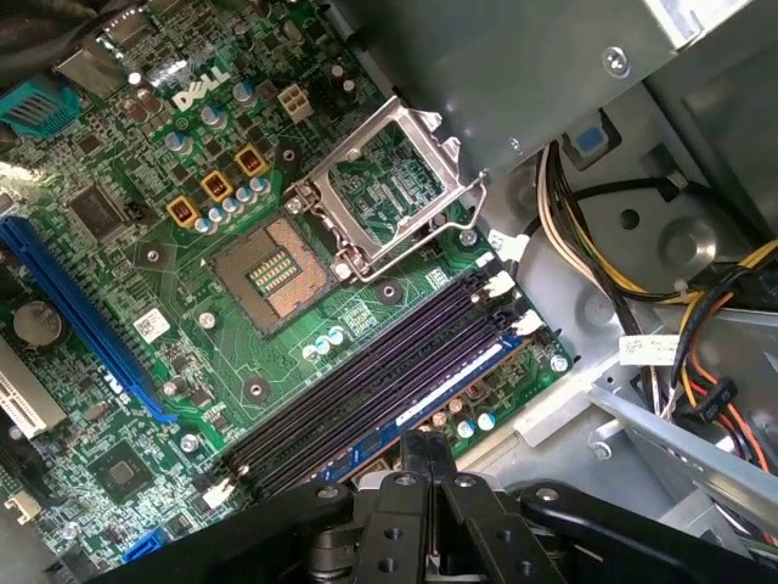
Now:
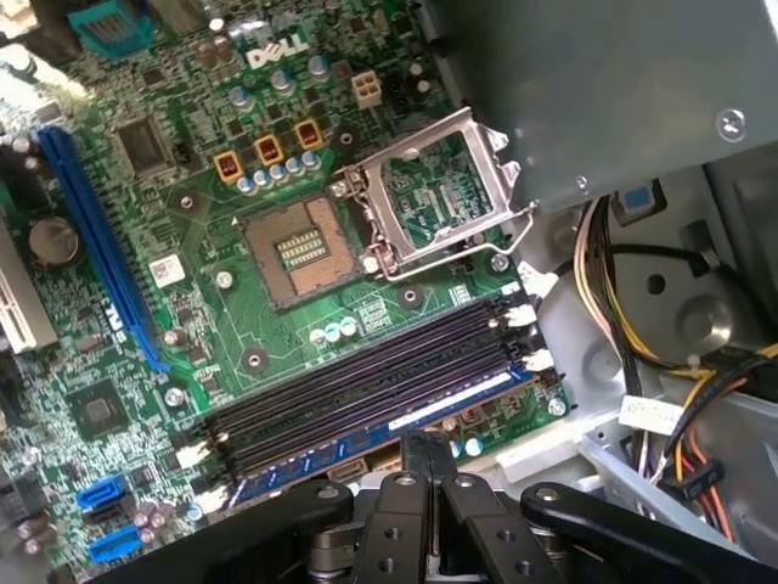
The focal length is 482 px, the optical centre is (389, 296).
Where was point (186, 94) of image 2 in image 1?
[125, 152]
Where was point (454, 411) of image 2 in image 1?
[455, 393]
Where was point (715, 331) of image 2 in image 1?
[700, 250]
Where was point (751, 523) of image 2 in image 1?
[776, 431]
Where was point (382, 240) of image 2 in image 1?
[347, 244]
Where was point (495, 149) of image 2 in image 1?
[431, 129]
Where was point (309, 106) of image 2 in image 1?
[245, 133]
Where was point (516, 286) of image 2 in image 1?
[489, 256]
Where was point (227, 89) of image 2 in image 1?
[163, 137]
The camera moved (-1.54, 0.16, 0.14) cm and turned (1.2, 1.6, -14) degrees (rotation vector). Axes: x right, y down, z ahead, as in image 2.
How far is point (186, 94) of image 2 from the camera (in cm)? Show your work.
Same point in image 1: (125, 152)
Lens distortion: small
Corrected for the turn = (125, 152) rotated by (-1.2, -1.6, 14) degrees = (151, 99)
Parallax in x = 151 − 186 = -35 px
Pixels from centre = 151 − 389 = -238 px
Depth = (focal length × move right − pixels from centre × move ahead) / parallax = (482 × (-1.54) − (-238) × 0.14) / (-35) = (-742.28 − (-33.32)) / (-35) = -708.96 / (-35) = 20.3 cm
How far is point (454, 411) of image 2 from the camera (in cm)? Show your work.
Same point in image 1: (455, 393)
Lens distortion: small
Corrected for the turn = (455, 393) rotated by (-1.2, -1.6, 14) degrees = (415, 415)
Parallax in x = 415 − 454 = -39 px
Pixels from centre = 415 − 389 = 26 px
Depth = (focal length × move right − pixels from centre × move ahead) / parallax = (482 × (-1.54) − 26 × 0.14) / (-39) = (-742.28 − 3.64) / (-39) = -745.92 / (-39) = 19.1 cm
